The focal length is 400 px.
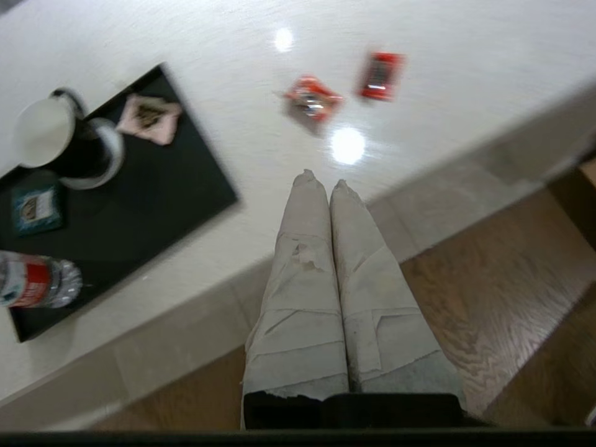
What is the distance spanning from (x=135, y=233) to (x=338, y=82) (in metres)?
0.319

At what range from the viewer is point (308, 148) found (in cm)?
49.0

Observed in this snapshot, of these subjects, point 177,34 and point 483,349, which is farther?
point 483,349

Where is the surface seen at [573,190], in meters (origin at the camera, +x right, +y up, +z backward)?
(0.825, 0.100, -1.200)

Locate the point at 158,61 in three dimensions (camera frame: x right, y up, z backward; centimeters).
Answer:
(-19.4, 22.3, -55.0)

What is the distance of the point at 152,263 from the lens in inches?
19.70

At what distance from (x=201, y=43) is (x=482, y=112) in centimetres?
37.2

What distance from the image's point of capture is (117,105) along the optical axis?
1.807ft

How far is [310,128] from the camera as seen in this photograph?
1.622ft

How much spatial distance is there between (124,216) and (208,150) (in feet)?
0.458

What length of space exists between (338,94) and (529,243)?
0.985m

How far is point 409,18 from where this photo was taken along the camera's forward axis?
0.493 metres

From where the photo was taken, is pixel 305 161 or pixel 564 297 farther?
pixel 564 297

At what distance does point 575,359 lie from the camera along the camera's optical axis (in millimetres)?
1145

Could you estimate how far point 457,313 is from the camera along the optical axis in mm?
1217

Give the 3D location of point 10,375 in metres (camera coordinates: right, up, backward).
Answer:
(-0.362, -0.191, -0.496)

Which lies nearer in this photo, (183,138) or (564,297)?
(183,138)

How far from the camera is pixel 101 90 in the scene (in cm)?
55.9

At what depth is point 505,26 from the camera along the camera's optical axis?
0.471 meters

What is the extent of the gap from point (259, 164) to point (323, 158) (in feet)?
0.265

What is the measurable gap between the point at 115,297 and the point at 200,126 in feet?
0.797
